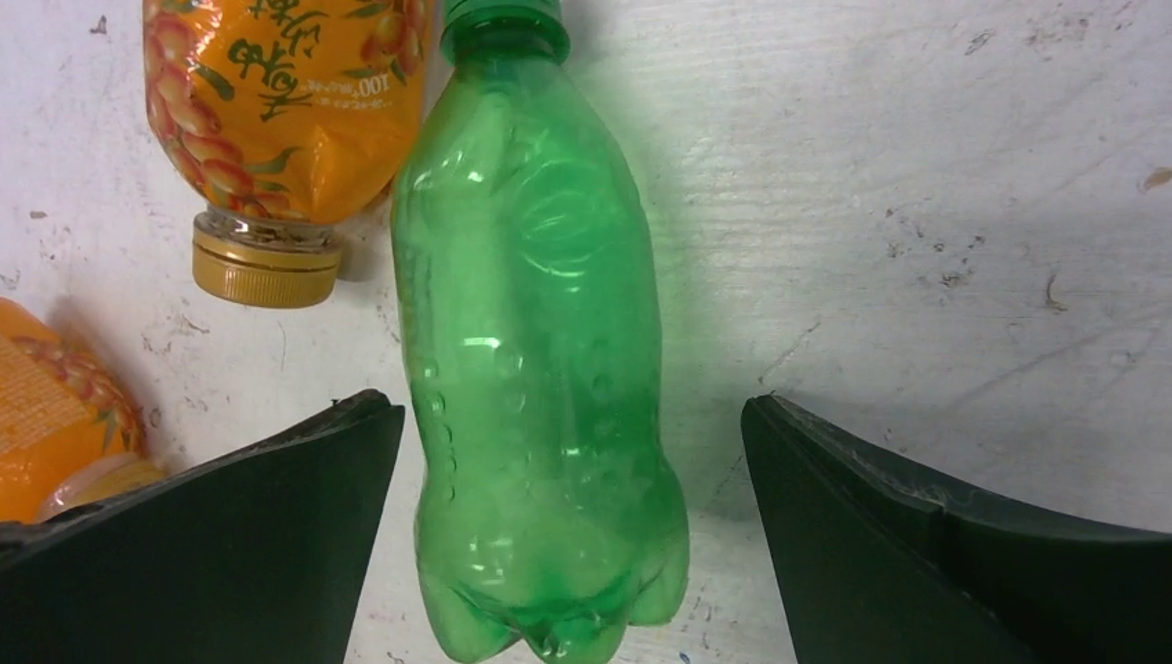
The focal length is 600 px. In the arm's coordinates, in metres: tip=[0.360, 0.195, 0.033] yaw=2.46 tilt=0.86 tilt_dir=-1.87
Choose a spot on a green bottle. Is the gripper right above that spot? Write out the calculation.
Green bottle: at (550, 519)
Spot straight below the gripper: (569, 404)
Offset right in the picture: about 0.009 m (measured in the arm's xy plane; from this camera angle, the point appears left of the landing spot)
Offset up in the picture: about -0.016 m
Picture right, in the arm's axes = (cos(yaw), sin(yaw)) = (cos(2.46), sin(2.46)) = (-0.777, 0.630)
Picture up, in the arm's axes = (-sin(yaw), cos(yaw)) = (-0.630, -0.777)
Move = offset right * picture right + offset up * picture up = 0.009 * (-0.777, 0.630) + (-0.016) * (-0.630, -0.777) = (0.003, 0.018) m
Goal = tip + move = (0.360, 0.195) + (0.003, 0.018) = (0.363, 0.213) m
Length of the move = sqrt(0.003^2 + 0.018^2) = 0.018 m
Lined up (within 0.02 m)? 0.018 < 0.02, so yes
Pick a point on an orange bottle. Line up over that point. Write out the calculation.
Orange bottle: at (71, 432)
Spot straight below the gripper: (569, 404)
Offset right in the picture: about -0.202 m
Offset up in the picture: about -0.026 m
Picture right, in the arm's axes = (cos(yaw), sin(yaw)) = (cos(2.46), sin(2.46)) = (-0.777, 0.630)
Picture up, in the arm's axes = (-sin(yaw), cos(yaw)) = (-0.630, -0.777)
Move = offset right * picture right + offset up * picture up = -0.202 * (-0.777, 0.630) + (-0.026) * (-0.630, -0.777) = (0.173, -0.107) m
Goal = tip + move = (0.360, 0.195) + (0.173, -0.107) = (0.533, 0.088) m
Length of the move = sqrt(0.173^2 + (-0.107)^2) = 0.203 m
Lined up already (within 0.02 m)? 0.203 >= 0.02, so no
